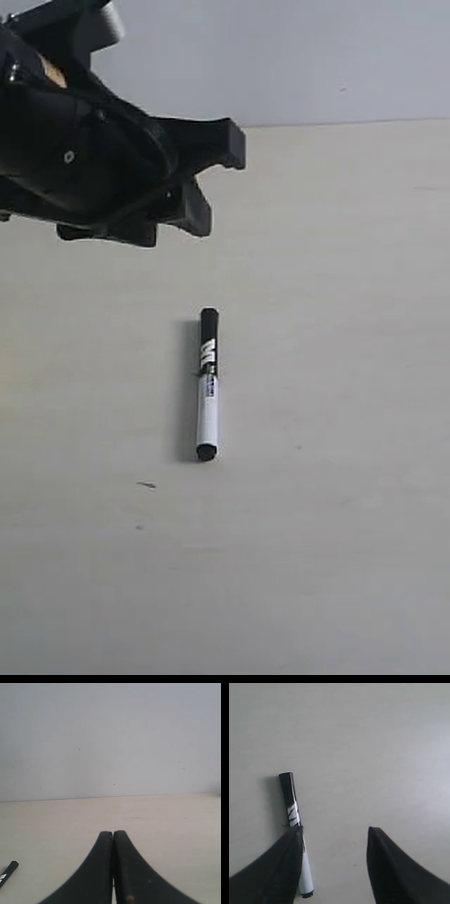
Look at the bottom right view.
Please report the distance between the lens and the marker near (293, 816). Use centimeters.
About 25.8 cm
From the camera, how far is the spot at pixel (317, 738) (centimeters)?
About 29.7 cm
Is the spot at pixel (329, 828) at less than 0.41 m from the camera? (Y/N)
Y
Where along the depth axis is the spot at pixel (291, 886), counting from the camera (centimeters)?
About 9.7 cm
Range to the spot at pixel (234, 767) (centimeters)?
About 25.3 cm
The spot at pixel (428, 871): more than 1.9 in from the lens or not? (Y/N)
Y
